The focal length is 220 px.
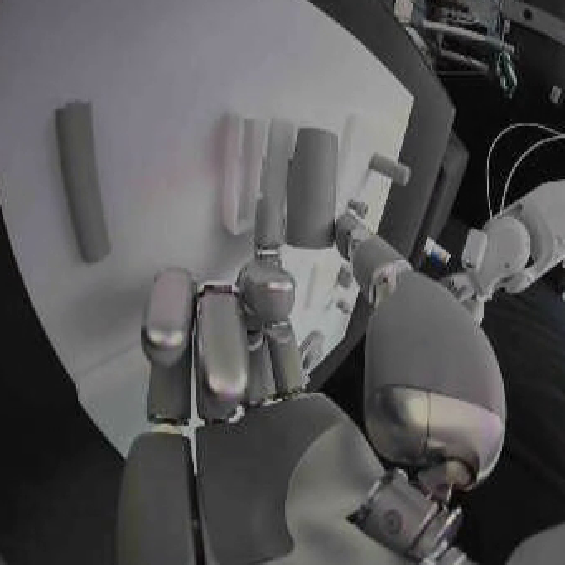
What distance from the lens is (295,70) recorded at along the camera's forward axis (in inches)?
4.53

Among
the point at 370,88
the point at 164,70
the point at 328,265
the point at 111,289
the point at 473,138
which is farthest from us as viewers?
the point at 473,138

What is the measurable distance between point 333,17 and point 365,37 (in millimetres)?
46

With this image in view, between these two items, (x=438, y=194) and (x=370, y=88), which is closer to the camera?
(x=370, y=88)

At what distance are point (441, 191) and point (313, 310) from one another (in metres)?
0.880

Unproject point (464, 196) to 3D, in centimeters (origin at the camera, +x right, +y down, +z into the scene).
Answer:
(221.7, -83.1, 204.4)

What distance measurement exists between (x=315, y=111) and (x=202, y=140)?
86 millimetres

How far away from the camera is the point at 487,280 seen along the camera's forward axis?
0.245 m

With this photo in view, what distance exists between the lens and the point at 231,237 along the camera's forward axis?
0.474ft

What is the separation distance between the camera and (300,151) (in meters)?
0.123

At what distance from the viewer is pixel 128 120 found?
0.243ft

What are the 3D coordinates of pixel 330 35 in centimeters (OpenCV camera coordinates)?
(3.0, -14.0, 11.6)

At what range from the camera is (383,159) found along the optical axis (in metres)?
0.204

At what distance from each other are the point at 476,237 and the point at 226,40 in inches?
14.51

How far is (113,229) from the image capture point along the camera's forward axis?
0.297 ft

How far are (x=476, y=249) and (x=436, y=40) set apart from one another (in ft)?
3.835

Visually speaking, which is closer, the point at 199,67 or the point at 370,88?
the point at 199,67

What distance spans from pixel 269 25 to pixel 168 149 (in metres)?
0.078

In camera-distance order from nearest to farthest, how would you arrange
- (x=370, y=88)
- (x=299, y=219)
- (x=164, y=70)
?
(x=164, y=70) < (x=299, y=219) < (x=370, y=88)

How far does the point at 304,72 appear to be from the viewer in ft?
0.392

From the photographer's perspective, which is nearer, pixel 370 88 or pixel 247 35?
pixel 247 35

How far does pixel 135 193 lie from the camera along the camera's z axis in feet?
0.299

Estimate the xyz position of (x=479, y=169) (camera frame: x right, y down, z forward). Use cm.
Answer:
(225.8, -102.9, 177.7)
